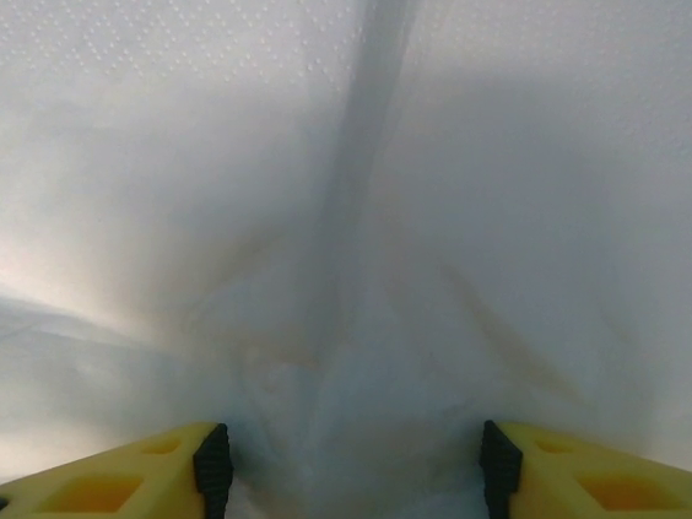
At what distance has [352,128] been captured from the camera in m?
0.080

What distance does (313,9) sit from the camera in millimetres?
77

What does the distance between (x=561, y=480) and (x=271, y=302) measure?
0.052 metres

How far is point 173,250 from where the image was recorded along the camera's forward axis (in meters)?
0.081

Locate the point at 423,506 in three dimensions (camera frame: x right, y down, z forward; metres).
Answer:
(0.015, 0.047, 0.091)

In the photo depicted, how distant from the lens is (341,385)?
0.273ft

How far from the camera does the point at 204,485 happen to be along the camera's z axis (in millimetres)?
78

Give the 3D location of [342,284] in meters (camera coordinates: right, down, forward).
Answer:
(-0.001, 0.004, 0.082)

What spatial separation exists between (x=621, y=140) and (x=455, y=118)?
0.096 ft

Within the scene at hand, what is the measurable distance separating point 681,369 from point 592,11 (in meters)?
0.065

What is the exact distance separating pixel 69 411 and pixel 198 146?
0.169ft

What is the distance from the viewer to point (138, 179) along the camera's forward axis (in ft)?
0.261

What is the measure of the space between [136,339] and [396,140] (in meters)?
0.056

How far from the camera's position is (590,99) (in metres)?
0.084

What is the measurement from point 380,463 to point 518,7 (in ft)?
0.281

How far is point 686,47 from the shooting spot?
8.3 centimetres

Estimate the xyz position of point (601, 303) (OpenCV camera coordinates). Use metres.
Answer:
(0.044, 0.008, 0.082)

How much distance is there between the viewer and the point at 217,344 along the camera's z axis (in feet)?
0.276
